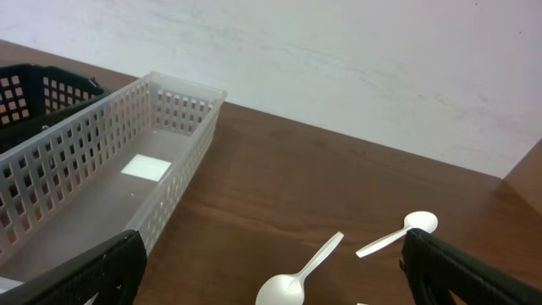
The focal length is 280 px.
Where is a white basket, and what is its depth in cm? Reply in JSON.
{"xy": [64, 183], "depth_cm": 28.2}
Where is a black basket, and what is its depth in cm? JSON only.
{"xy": [46, 92], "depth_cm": 37.6}
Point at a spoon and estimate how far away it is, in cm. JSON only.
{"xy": [281, 291], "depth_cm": 26.5}
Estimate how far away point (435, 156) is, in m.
0.635
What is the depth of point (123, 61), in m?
0.587
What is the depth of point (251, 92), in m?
0.600
